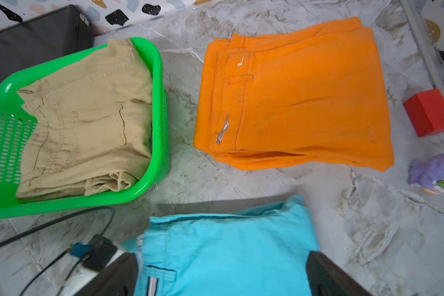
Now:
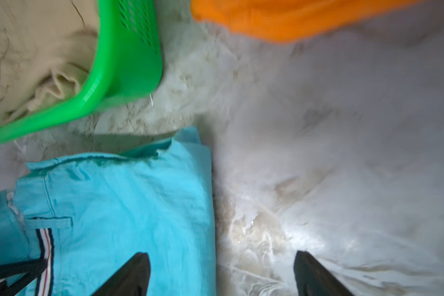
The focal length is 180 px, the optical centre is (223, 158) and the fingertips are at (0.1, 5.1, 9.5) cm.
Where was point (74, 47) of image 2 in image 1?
[128, 162]
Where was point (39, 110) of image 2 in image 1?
[91, 195]
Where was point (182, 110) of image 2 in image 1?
[179, 195]
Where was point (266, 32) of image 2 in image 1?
[233, 164]
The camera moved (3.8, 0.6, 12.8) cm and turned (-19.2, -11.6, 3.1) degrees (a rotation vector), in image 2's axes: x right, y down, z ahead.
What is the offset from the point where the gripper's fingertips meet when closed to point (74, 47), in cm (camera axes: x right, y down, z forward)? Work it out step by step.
Match in image 1: (128, 162)
Lens distortion: small
Without the rotation = (128, 162) rotated by (19.2, 11.6, -3.1) degrees = (167, 106)
Parallax in x = 167 - 74 = 93 px
Pixels from centre = 167 - 223 = -56 px
Depth = (focal length × move right - pixels from centre × move ahead) / parallax = (180 × 3.8 - (-56) × 12.8) / 93 = (684 - (-716.8)) / 93 = 1400.8 / 93 = 15.1 cm
Right of the camera ≈ -12.5 cm
Down from the camera ≈ -8.8 cm
Offset = (right, down, depth) - fingertips = (-12.5, -8.8, 15.1) - (0.1, 5.1, 9.5) = (-12.6, -13.9, 5.6) cm
If I closed now, would that point be between the fingertips? no
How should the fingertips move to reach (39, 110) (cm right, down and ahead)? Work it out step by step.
Match in image 1: (91, 195)
Lens distortion: small
Without the rotation = (91, 195) rotated by (19.2, 11.6, -3.1) degrees = (142, 138)
Parallax in x = 142 - 39 = 103 px
Pixels from centre = 142 - 223 = -81 px
Depth = (focal length × move right - pixels from centre × move ahead) / parallax = (180 × 3.8 - (-81) × 12.8) / 103 = (684 - (-1036.8)) / 103 = 1720.8 / 103 = 16.7 cm
Right of the camera ≈ -17.1 cm
Down from the camera ≈ -4.2 cm
Offset = (right, down, depth) - fingertips = (-17.1, -4.2, 16.7) - (0.1, 5.1, 9.5) = (-17.2, -9.3, 7.2) cm
If I closed now, would that point be between the fingertips? no
